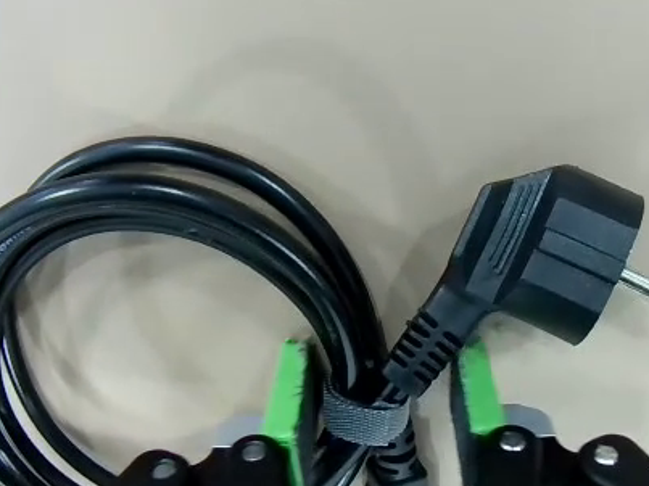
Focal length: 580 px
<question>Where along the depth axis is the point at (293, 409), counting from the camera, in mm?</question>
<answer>122 millimetres</answer>
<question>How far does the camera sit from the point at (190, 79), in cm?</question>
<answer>13.4 centimetres</answer>
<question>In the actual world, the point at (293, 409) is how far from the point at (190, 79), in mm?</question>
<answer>79 millimetres</answer>
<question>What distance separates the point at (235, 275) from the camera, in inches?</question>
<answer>5.9 inches</answer>
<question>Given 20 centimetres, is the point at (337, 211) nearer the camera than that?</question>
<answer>Yes</answer>
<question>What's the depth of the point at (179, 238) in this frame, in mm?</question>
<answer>147 millimetres</answer>
